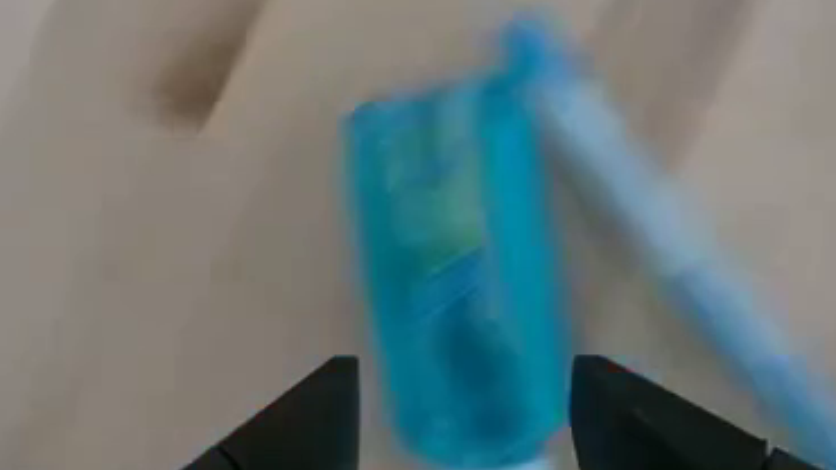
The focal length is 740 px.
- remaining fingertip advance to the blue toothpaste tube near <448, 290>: 4.2 centimeters
